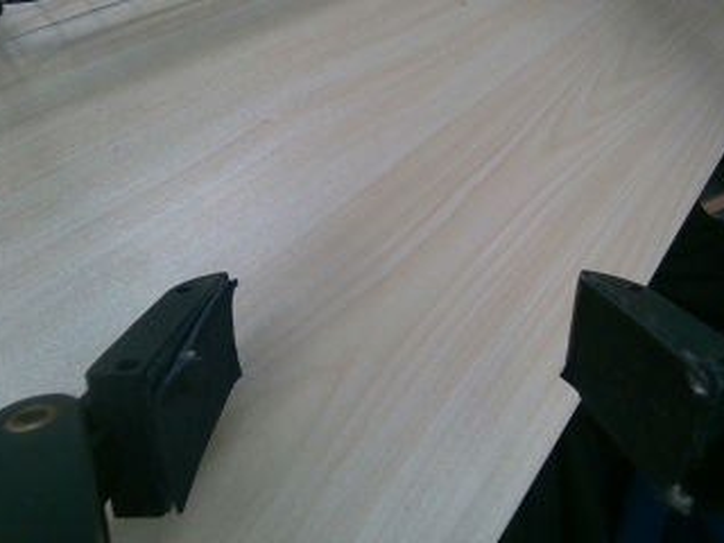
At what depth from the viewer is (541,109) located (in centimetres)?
22.6

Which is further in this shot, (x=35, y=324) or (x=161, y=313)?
(x=35, y=324)

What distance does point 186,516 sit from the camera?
0.118 metres

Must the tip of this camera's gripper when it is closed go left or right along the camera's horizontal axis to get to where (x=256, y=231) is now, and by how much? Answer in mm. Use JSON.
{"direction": "left", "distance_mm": 40}

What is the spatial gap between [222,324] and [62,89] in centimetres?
9.9

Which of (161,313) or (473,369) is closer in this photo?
(161,313)

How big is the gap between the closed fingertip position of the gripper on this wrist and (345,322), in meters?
0.041

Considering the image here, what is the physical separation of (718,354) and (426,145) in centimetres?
13.7

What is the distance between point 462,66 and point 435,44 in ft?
0.050

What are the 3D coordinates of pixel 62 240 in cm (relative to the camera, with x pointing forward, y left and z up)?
(12.7, 7.9, 0.8)

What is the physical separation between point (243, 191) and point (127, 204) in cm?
3.3

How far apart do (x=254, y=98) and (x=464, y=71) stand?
0.098m

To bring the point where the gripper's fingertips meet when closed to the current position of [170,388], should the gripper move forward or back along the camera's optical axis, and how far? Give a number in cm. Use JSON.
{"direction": "back", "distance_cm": 4.3}

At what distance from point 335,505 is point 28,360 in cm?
8.5

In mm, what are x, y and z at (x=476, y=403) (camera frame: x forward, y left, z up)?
(160, -37, -43)

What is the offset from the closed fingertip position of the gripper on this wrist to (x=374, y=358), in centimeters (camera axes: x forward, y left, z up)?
(3.7, 0.4, -1.9)

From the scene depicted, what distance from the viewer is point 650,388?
0.076 meters

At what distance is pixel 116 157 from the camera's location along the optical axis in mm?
140

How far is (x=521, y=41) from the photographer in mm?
238

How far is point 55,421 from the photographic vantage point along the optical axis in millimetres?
61

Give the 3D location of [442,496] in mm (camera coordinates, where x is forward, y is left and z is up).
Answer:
(144, -24, -66)

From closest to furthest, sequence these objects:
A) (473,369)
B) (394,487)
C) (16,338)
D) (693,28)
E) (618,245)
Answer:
(16,338) → (394,487) → (473,369) → (618,245) → (693,28)

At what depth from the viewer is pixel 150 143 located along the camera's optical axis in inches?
5.74

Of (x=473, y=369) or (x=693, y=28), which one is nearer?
(x=473, y=369)

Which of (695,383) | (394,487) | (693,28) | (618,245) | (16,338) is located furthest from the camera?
(693,28)

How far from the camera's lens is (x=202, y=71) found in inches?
6.35

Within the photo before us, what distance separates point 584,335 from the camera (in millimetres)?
93
